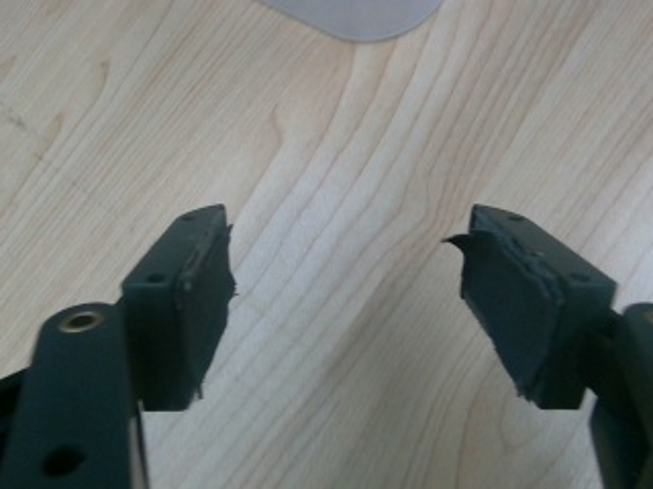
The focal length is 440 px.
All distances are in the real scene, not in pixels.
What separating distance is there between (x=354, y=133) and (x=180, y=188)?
0.234 feet

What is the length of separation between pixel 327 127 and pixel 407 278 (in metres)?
0.07

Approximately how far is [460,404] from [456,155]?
3.19 inches

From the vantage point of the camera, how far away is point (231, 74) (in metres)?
0.19

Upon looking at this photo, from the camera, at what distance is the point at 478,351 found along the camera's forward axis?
132 millimetres

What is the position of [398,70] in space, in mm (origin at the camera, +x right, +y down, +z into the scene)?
(28, -67, 170)

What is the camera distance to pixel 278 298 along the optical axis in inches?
5.94

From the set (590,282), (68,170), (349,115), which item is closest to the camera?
(590,282)

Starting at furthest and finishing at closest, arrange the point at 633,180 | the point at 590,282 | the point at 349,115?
the point at 349,115 → the point at 633,180 → the point at 590,282

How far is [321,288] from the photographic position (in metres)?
0.15

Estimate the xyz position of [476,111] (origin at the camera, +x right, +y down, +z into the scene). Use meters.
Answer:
(0.053, -0.047, 0.157)

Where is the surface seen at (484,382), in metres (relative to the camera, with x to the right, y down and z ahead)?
(0.046, 0.040, 0.129)

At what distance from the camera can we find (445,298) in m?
0.14

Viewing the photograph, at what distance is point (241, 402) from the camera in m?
0.14

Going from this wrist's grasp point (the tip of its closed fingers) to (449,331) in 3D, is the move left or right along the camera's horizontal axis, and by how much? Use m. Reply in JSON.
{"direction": "right", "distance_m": 0.030}

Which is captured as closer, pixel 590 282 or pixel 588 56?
pixel 590 282

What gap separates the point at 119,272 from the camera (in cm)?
16.8

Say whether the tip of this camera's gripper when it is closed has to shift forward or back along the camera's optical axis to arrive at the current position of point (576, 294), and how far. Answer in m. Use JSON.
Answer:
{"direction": "back", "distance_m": 0.040}

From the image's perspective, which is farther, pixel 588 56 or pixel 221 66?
pixel 221 66

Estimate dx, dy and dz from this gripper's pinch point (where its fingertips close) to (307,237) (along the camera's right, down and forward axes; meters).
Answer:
(-0.014, -0.005, 0.044)

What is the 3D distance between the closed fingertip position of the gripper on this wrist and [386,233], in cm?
4.1

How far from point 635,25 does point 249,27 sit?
14.8 centimetres

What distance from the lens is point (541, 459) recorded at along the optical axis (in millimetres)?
120

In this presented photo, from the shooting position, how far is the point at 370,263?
0.15 m

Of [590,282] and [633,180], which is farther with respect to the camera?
[633,180]

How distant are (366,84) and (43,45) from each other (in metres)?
0.17

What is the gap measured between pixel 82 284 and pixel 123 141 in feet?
0.21
